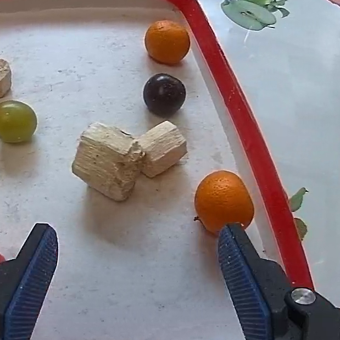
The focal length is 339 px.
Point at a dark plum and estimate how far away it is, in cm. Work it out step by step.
Location: (163, 94)
Edge pixels: (153, 115), (173, 76)
Span in the image = √((173 − 153)² + (115 − 76)²) = 44 px
Physical span ≈ 2.8 cm
Distance = focal length × physical span ÷ span in the image = 339 × 2.8 ÷ 44 = 21.6 cm
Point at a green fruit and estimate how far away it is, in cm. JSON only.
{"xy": [12, 121], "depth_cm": 18.7}
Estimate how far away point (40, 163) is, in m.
0.195
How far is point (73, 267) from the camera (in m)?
0.162
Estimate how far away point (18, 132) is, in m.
0.189
